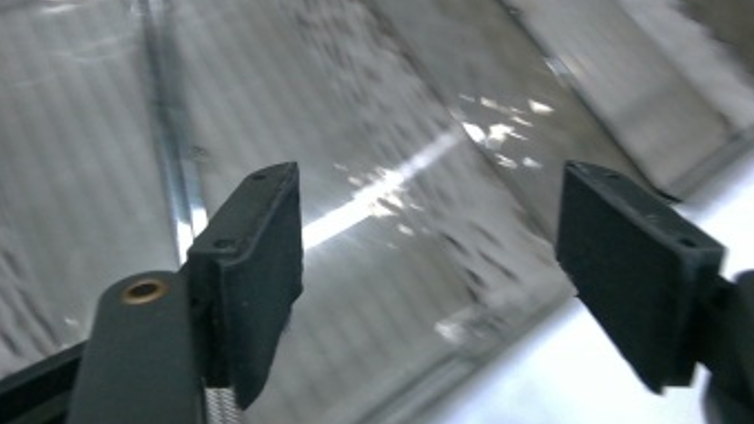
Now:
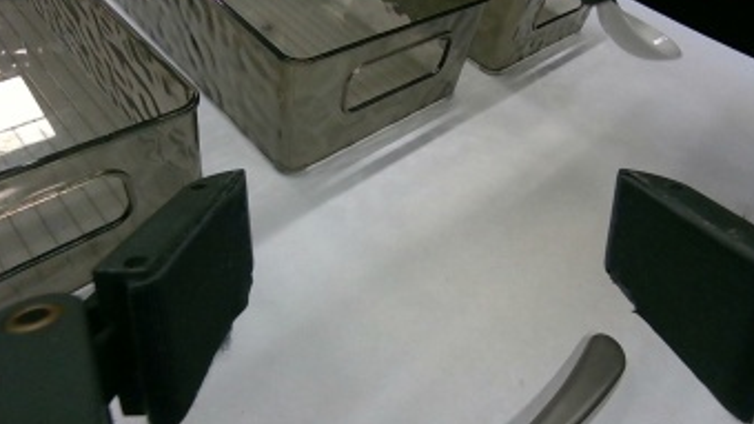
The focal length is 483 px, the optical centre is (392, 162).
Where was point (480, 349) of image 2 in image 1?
out of view
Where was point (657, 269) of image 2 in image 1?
on the gripper
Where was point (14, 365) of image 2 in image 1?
on the gripper
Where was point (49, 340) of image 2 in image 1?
on the gripper
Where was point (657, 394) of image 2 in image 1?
out of view
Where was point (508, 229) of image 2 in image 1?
out of view
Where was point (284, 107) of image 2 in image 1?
hidden
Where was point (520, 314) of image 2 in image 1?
out of view
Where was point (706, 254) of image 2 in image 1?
on the gripper
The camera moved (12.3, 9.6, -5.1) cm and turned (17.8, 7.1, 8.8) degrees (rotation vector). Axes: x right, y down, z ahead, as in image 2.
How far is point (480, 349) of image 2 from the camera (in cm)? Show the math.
In image 1: out of view, so can't triangulate
Estimated depth ≈ 21.6 cm
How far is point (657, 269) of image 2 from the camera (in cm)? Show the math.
In image 1: it moves with the camera, so can't triangulate
Estimated depth ≈ 8.2 cm
